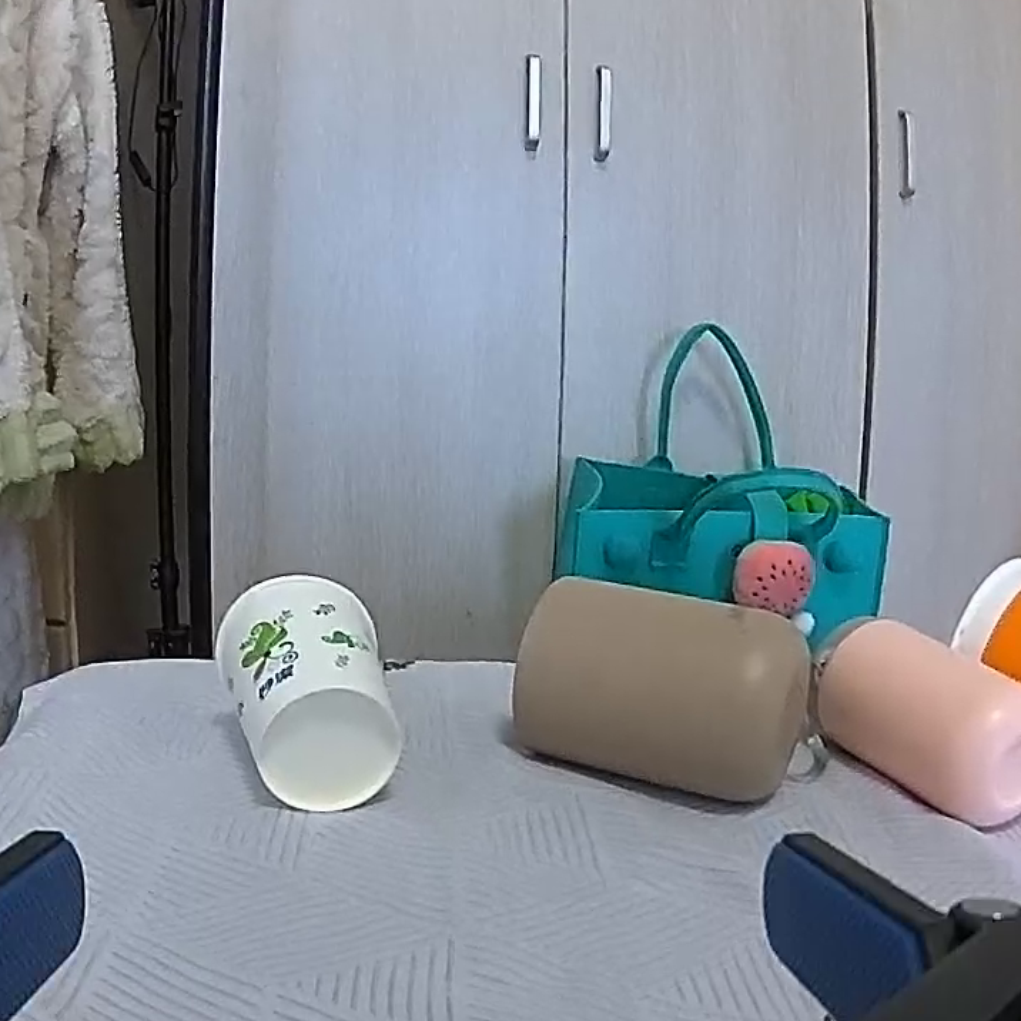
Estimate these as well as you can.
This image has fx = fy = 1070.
Operator: how long the beige matte cylindrical bottle at (x=632, y=682) in real life
Tell me briefly.
Robot: It measures roughly 114 mm.
Operator: Before I do anything, I need to know how wide the white cup at (x=300, y=656) is. Tell me briefly.
Robot: I'd estimate 54 mm.
Operator: How wide does the hand have to open to take the beige matte cylindrical bottle at (x=632, y=682)? Tell me briefly.
Robot: 72 mm wide.
Operator: What distance is there between the beige matte cylindrical bottle at (x=632, y=682) and the teal bag at (x=649, y=528)? Tell me briefly.
Robot: That's roughly 497 mm.
Operator: Which is closest to the camera between the white cup at (x=300, y=656) and the teal bag at (x=649, y=528)? Tell me briefly.
Robot: The white cup is closer.
